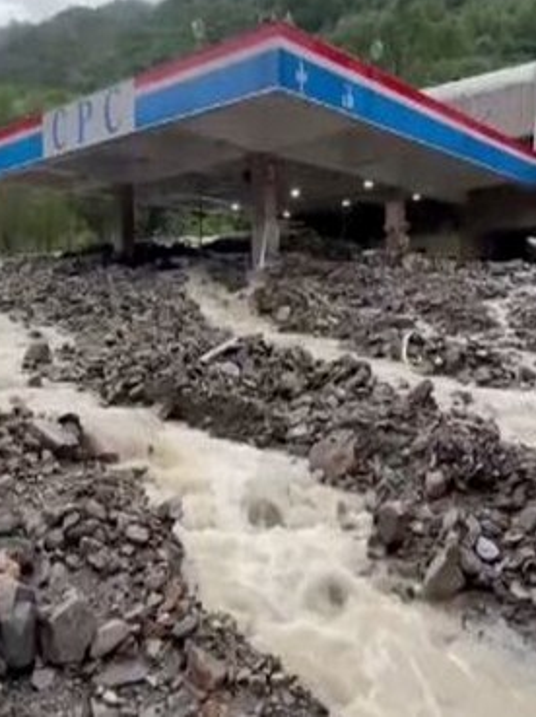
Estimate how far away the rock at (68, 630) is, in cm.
433.2
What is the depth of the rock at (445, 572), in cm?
518.4
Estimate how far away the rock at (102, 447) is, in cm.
685.9
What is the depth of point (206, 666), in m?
4.367
